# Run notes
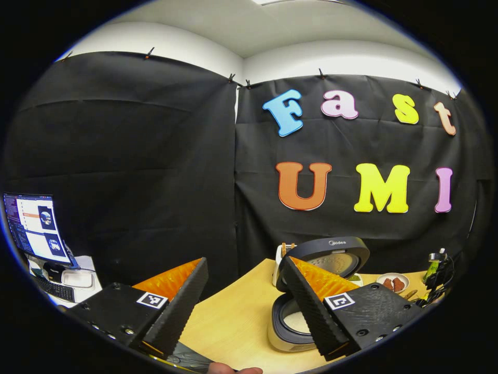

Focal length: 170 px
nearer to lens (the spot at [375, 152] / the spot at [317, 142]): spot at [375, 152]
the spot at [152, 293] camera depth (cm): 6.4
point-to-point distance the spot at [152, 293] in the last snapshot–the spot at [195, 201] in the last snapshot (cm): 81.6
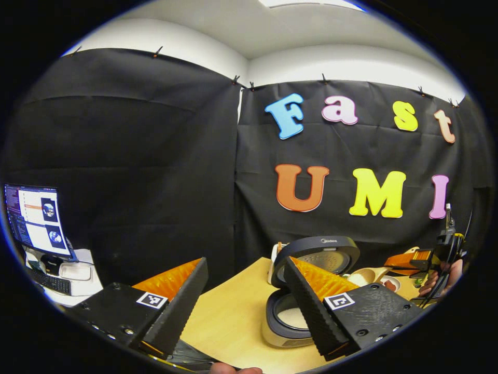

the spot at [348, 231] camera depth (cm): 76.8
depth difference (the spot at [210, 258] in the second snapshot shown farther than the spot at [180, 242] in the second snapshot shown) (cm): 13.6
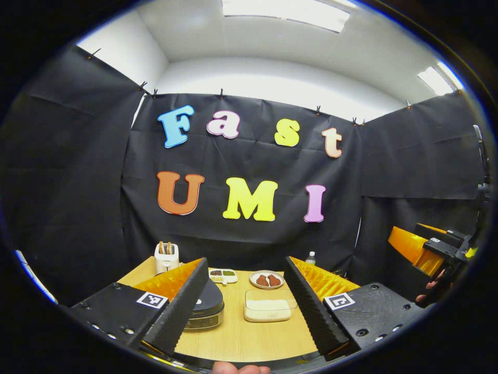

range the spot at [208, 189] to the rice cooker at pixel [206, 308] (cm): 80.2
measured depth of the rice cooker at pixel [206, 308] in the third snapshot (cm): 29.8
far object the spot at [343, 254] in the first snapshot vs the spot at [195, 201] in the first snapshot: spot at [195, 201] in the first snapshot
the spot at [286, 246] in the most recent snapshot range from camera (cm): 102.6
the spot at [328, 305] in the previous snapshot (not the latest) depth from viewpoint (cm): 5.8
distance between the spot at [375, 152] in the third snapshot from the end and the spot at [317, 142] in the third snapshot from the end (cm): 33.5
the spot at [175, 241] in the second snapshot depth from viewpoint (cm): 77.2
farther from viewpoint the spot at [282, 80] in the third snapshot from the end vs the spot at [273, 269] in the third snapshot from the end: spot at [282, 80] in the third snapshot from the end
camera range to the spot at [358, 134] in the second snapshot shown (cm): 73.9
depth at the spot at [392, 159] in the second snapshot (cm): 64.1
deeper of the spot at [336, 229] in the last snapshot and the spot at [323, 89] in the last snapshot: spot at [323, 89] in the last snapshot
